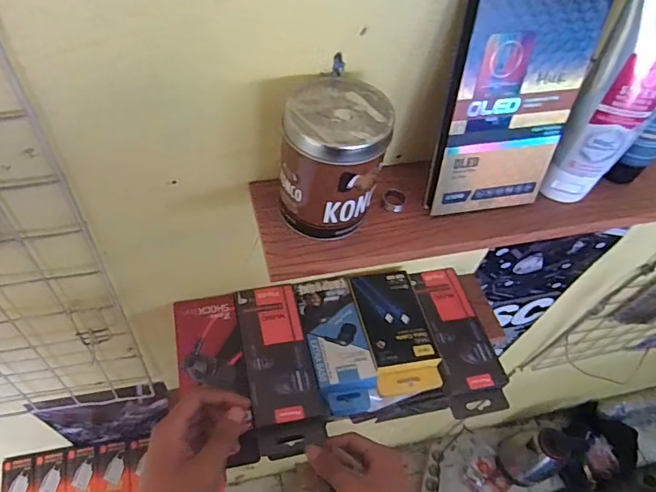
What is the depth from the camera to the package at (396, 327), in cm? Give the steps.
Edge pixels: (383, 272), (414, 396)
Physical size parallel to the image plane: about 14.9 cm
Size in pixels = sqrt((414 - 383)^2 + (396 - 272)^2) = 128 px
Focal length: about 460 px
Depth = focal length * physical size / size in pixels = 460 * 14.9 / 128 = 53.5 cm
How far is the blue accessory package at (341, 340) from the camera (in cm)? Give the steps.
Edge pixels: (320, 281), (357, 416)
Physical size parallel to the image plane: about 16.3 cm
Size in pixels = sqrt((357 - 320)^2 + (416 - 281)^2) = 140 px
Depth = focal length * physical size / size in pixels = 460 * 16.3 / 140 = 53.6 cm
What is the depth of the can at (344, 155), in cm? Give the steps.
Edge pixels: (333, 70), (333, 239)
Physical size parallel to the image plane: about 12.8 cm
Size in pixels = 239 - 70 = 169 px
Depth = focal length * physical size / size in pixels = 460 * 12.8 / 169 = 34.8 cm
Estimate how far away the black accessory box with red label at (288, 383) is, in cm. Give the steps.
Edge pixels: (262, 287), (300, 454)
Physical size parallel to the image plane: about 18.8 cm
Size in pixels = sqrt((300 - 262)^2 + (454 - 287)^2) = 171 px
Depth = focal length * physical size / size in pixels = 460 * 18.8 / 171 = 50.6 cm
